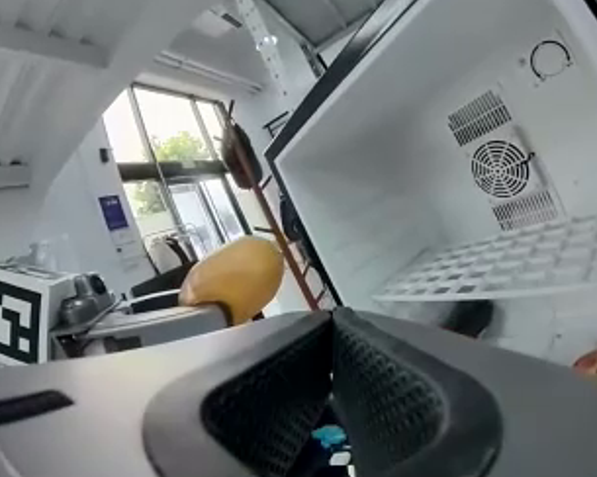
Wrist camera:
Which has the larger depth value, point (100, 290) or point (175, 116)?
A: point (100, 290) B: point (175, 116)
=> B
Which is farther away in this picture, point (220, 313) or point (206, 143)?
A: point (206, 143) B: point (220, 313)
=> A
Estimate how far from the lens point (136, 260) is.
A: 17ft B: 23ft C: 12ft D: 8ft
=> C
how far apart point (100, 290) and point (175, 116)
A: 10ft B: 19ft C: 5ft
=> B
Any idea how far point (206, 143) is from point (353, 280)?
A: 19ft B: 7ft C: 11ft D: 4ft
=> A
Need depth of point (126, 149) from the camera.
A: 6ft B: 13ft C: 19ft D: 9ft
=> B
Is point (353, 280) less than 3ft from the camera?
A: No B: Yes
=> B
